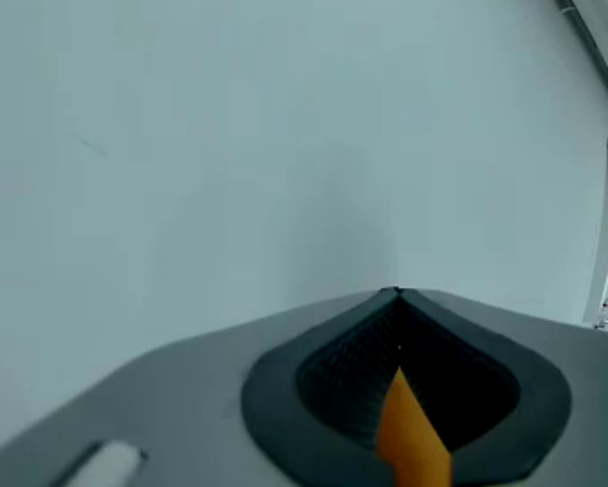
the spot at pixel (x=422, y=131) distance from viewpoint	0.560m
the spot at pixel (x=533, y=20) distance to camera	0.599m
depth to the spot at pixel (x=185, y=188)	0.459m
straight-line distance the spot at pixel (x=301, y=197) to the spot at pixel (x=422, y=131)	0.336m
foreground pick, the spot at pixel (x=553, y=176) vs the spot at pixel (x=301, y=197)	the spot at pixel (x=301, y=197)
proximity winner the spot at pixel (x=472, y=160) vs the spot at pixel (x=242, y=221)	the spot at pixel (x=242, y=221)
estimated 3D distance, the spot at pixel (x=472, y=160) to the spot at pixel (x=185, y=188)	0.697m
